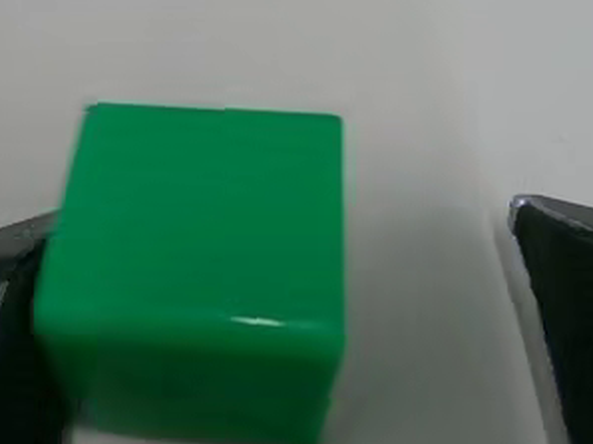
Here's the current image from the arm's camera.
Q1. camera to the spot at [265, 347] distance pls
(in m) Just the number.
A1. 0.071

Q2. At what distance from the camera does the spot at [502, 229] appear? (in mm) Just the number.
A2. 111

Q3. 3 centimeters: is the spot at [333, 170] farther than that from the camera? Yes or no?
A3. yes

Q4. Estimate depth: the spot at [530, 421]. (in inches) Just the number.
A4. 3.8

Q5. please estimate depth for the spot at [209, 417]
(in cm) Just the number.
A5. 8.5

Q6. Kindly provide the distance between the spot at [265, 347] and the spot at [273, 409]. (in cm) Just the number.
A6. 1.3

